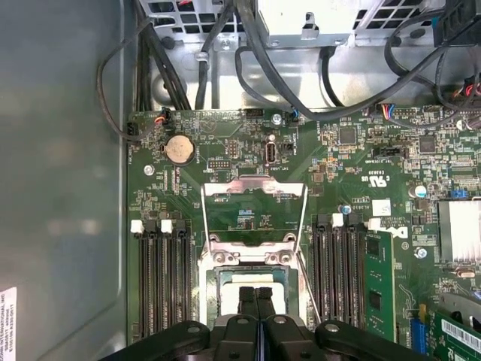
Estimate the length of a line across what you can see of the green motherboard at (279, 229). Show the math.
Actual size ≈ 22.4 cm
Opposite edges: (128, 225), (458, 234)
Apparent size = √((458 − 128)² + (234 − 225)²) = 330 px
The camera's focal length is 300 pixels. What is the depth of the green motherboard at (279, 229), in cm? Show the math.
Depth = focal length × actual size ÷ apparent size = 300 × 22.4 ÷ 330 = 20.4 cm
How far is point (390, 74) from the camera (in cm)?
23.3
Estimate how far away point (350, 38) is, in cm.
23.4
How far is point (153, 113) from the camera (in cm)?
22.2
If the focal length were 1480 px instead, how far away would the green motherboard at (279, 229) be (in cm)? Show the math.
Depth = focal length × actual size ÷ apparent size = 1480 × 22.4 ÷ 330 = 100.5 cm
